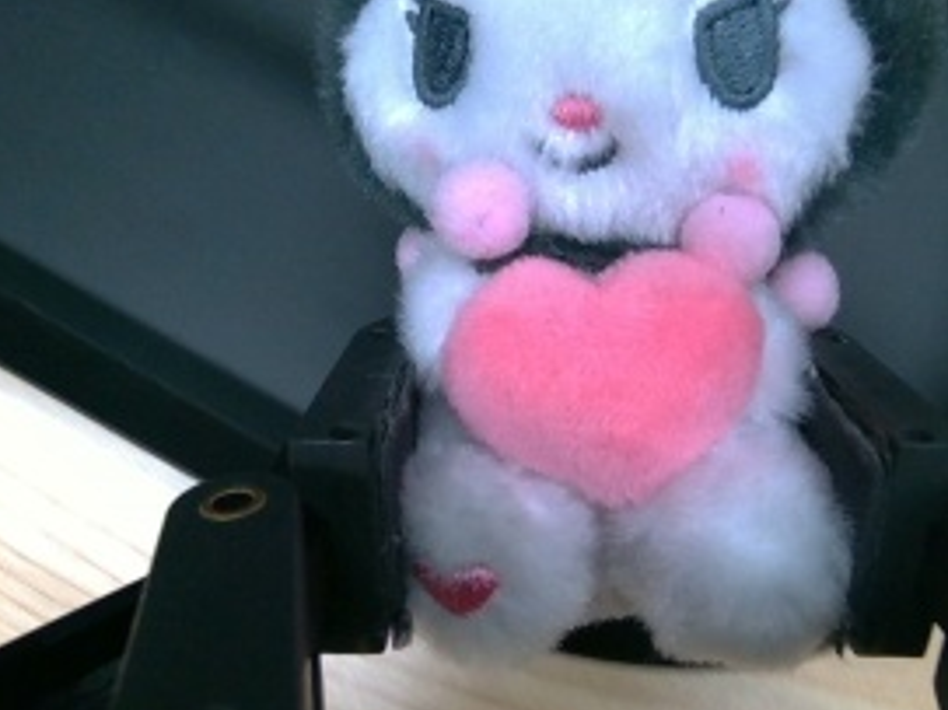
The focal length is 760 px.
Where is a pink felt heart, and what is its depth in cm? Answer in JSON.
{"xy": [603, 365], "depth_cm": 6.3}
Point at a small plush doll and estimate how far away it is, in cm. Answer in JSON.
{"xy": [620, 92], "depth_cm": 6.8}
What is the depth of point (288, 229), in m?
0.138
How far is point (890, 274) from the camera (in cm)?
13.8
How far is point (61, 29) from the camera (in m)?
0.139
